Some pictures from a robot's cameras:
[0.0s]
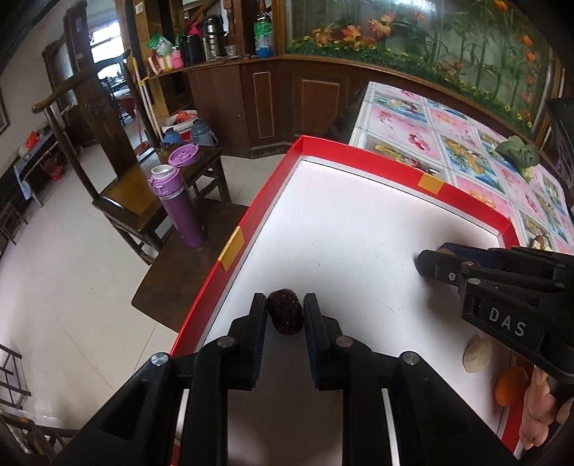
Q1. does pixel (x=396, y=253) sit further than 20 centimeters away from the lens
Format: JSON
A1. {"value": false}

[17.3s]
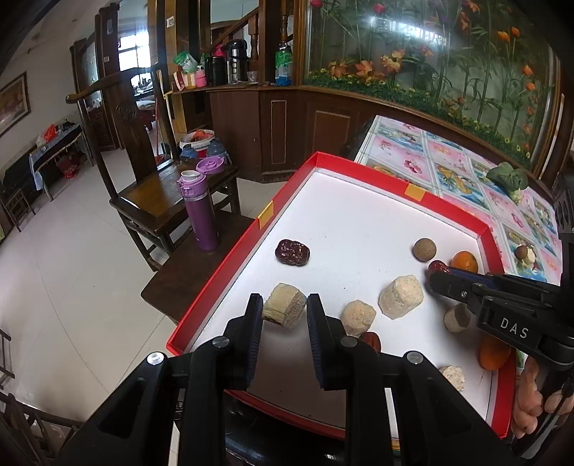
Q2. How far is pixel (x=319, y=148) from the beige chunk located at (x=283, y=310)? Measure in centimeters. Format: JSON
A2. {"value_cm": 147.0}

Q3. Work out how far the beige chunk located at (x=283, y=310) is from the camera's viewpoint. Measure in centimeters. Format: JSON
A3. {"value_cm": 11.0}

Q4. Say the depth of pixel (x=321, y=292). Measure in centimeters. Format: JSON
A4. {"value_cm": 15.9}

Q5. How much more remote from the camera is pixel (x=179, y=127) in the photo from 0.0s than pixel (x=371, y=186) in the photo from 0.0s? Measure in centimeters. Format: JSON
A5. {"value_cm": 105.6}

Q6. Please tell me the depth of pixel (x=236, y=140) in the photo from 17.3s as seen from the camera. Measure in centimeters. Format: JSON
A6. {"value_cm": 144.0}

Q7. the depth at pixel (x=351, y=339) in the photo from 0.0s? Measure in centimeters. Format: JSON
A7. {"value_cm": 7.5}

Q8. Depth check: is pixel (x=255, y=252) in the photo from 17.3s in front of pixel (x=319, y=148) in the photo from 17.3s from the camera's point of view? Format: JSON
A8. {"value": true}

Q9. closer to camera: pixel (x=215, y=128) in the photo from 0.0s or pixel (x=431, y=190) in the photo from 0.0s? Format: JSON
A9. {"value": "pixel (x=431, y=190) in the photo from 0.0s"}

